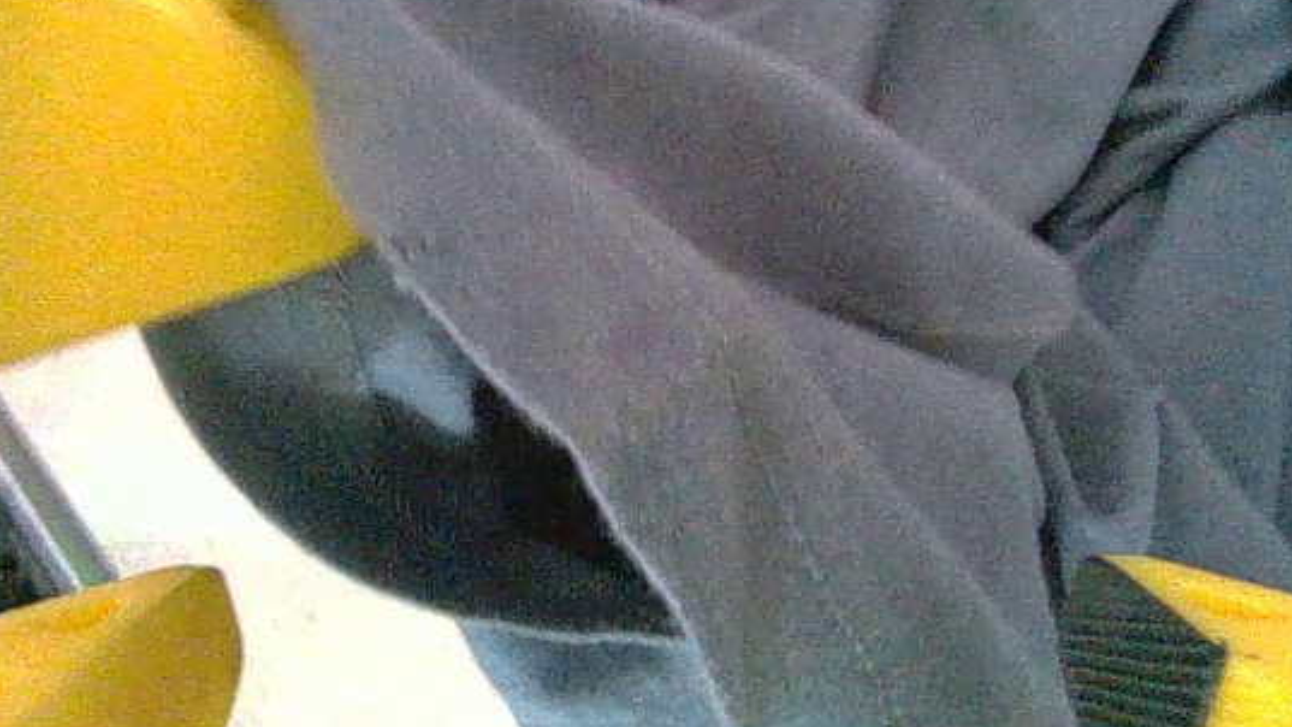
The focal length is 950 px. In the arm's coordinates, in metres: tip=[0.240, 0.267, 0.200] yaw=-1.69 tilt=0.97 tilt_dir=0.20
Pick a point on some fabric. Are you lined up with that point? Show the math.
Fabric: pixel (922, 241)
Where the gripper would land if lowered straight down: (954, 666)
Gap right in the image ≈ 0.027 m, after correcting for the viewing angle (in raw pixels, the point is left of the landing spot)
Gap up in the image ≈ 0.049 m
Image right, in the arm's axes = (cos(yaw), sin(yaw)) = (cos(-1.69), sin(-1.69)) = (-0.119, -0.993)
Image up, in the arm's axes = (-sin(yaw), cos(yaw)) = (0.993, -0.119)
Move = gap right * image right + gap up * image up = 0.027 * (-0.119, -0.993) + 0.049 * (0.993, -0.119) = (0.045, -0.033) m
Goal = tip + move = (0.240, 0.267) + (0.045, -0.033) = (0.285, 0.234) m
Distance to move = sqrt(0.045^2 + (-0.033)^2) = 0.056 m
Lined up (within 0.02 m)? 0.056 >= 0.02, so no
